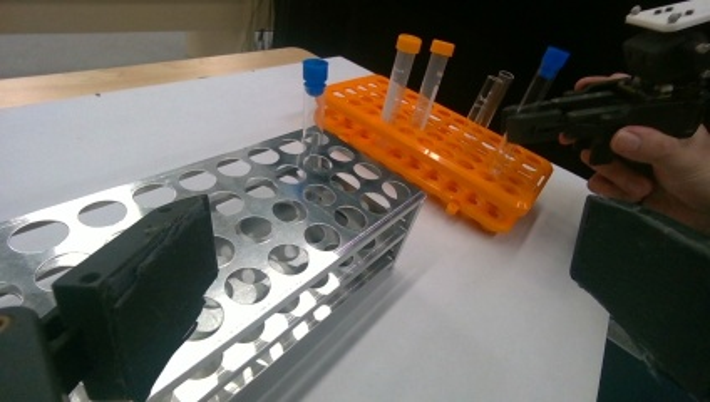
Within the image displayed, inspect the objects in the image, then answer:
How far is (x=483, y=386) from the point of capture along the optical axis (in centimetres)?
22.4

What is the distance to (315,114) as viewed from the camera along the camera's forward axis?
0.243 m

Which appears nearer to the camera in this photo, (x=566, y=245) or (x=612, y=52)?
(x=566, y=245)

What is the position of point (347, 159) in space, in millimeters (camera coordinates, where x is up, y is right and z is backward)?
(30, -5, -261)

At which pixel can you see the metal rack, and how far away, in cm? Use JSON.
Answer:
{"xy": [277, 208], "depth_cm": 19.5}

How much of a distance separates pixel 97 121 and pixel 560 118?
1.326 ft

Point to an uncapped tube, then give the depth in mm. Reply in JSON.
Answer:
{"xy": [489, 92], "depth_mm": 350}

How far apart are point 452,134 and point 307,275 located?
0.273 meters

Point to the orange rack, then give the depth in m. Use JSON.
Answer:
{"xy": [436, 151], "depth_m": 0.344}

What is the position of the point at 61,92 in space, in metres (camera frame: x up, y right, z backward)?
(0.118, -0.319, -0.391)

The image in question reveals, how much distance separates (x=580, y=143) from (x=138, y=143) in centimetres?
37.9

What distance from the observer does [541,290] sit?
0.302 metres

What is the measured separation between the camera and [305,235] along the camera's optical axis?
0.608ft

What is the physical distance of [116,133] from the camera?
1.073ft

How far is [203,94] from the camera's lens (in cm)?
42.3

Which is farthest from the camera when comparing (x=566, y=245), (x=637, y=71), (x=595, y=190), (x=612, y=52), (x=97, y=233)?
(x=612, y=52)

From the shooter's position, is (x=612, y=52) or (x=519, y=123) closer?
(x=519, y=123)

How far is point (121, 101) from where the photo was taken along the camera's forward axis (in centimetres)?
37.0

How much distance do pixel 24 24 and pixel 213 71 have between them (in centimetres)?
121.9

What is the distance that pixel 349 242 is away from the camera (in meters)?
0.188
